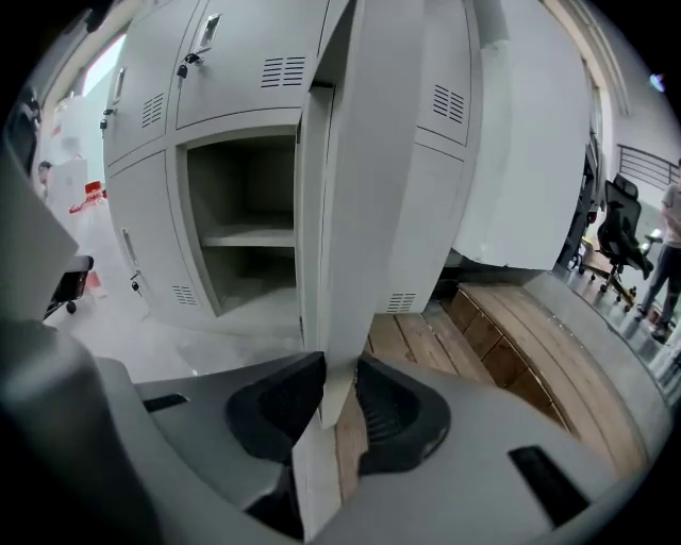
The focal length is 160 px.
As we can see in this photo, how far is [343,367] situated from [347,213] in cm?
9.3

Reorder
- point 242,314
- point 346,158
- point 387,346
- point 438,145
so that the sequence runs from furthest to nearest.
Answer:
point 242,314 > point 387,346 > point 438,145 > point 346,158

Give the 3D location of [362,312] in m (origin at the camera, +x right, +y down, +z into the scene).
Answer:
(0.009, 0.018, 0.077)

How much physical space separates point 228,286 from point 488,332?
2.370ft

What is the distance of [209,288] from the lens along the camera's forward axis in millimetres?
342

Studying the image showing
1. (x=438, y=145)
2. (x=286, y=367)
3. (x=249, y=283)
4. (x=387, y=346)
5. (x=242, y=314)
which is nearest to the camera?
(x=286, y=367)

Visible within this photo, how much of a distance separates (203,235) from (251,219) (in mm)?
180

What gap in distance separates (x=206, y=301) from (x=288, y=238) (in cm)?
27.4

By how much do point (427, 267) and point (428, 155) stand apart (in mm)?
233

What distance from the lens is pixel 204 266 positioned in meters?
0.320

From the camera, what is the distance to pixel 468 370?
0.872 ft

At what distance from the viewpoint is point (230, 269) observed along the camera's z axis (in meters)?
0.456

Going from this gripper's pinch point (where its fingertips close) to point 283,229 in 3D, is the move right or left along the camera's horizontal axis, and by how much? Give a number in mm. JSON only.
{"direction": "left", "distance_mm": 148}

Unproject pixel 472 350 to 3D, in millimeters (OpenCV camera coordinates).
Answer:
(318, 187, 308)

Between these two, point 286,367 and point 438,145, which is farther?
point 438,145

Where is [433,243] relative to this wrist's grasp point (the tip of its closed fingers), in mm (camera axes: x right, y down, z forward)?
(202, -120, 211)

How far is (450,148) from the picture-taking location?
8.58 inches

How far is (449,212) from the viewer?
283 millimetres

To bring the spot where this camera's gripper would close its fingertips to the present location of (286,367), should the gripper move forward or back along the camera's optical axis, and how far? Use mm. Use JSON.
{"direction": "back", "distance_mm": 35}

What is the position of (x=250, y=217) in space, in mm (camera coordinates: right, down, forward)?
(-310, -191, 480)

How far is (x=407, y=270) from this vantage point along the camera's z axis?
34.8 centimetres

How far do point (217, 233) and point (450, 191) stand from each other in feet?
1.744

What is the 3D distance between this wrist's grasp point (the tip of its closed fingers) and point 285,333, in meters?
0.348

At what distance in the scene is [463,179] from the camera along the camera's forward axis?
0.812 feet

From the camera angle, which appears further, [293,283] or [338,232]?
[293,283]

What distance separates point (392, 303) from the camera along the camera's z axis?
0.394m

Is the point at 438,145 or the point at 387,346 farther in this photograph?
the point at 387,346
